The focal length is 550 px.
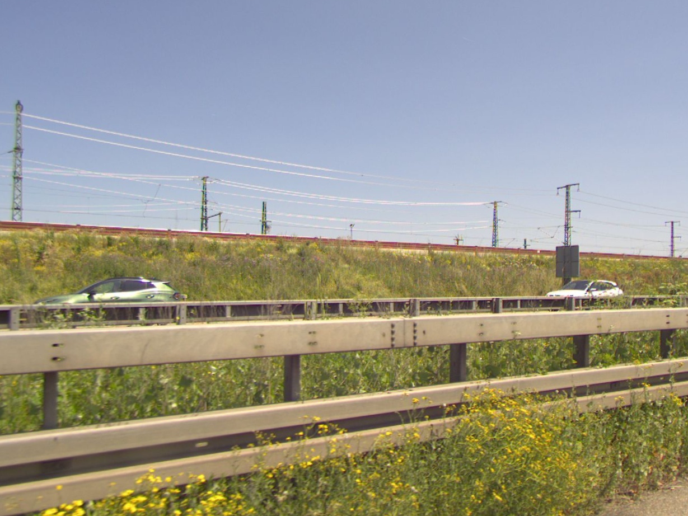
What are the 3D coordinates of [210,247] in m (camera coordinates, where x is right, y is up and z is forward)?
(-7.89, 0.59, 32.53)

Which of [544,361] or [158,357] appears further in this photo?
[544,361]

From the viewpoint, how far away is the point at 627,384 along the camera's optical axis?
440 centimetres

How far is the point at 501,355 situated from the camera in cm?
473

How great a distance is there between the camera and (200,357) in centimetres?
290

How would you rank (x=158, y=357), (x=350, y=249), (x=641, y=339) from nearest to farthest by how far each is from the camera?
1. (x=158, y=357)
2. (x=641, y=339)
3. (x=350, y=249)

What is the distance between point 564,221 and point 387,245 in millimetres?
40010

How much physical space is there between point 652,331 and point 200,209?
244ft

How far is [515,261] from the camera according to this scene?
147ft

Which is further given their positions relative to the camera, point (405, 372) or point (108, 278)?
point (108, 278)

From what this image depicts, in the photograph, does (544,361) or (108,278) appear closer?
(544,361)

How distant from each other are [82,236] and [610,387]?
29.5m

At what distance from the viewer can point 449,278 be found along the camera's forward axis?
3486 centimetres

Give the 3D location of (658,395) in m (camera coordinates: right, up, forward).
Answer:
(2.61, -1.10, 4.56)

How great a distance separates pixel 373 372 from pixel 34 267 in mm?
26146

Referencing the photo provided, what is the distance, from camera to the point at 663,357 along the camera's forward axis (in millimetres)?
4815

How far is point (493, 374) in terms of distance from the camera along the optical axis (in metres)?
4.07

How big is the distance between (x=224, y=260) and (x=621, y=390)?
25.8 meters

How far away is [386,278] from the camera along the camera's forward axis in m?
32.5

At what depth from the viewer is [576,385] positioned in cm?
402

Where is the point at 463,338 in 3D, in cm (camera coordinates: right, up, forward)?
(84, -54, 385)

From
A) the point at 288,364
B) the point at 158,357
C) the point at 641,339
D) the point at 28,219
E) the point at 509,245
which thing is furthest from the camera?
the point at 509,245

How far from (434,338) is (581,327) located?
5.01ft
